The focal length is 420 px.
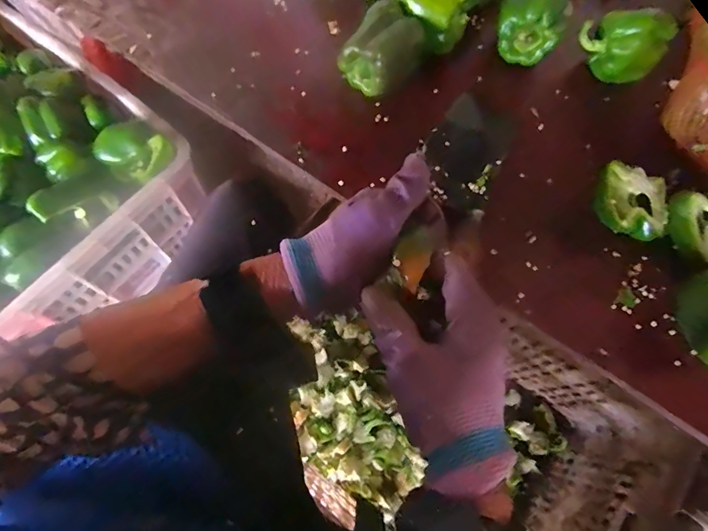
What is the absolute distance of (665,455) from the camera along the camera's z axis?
508mm

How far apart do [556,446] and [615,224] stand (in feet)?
1.510

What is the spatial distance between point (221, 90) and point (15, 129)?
1.116ft

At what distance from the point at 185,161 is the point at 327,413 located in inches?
16.39

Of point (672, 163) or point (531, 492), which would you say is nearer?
point (672, 163)

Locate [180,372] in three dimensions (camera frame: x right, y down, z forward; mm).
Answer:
(-118, 73, 287)

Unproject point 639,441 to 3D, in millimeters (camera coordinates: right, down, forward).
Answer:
(369, 228, 553)

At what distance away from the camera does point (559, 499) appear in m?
0.614

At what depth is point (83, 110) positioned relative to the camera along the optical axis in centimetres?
58.6

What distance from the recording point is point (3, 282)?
1.637ft

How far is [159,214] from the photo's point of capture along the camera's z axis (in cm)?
60.4

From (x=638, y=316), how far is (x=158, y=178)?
549mm

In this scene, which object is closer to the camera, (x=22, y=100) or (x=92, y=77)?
(x=22, y=100)

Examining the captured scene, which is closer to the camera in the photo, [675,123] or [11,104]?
[675,123]

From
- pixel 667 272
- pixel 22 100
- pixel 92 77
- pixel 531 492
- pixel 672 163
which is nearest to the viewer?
pixel 667 272

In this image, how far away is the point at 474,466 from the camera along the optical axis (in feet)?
0.712

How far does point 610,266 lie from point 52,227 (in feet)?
2.019

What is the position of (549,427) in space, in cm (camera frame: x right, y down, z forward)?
(31.8, 26.6, 69.7)

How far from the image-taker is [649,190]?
0.389 m

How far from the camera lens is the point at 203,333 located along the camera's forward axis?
0.287m

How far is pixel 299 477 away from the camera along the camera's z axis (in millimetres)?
366

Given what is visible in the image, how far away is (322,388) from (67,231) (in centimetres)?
40.7

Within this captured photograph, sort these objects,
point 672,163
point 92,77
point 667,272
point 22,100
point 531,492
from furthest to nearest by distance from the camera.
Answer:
point 531,492 → point 92,77 → point 22,100 → point 672,163 → point 667,272
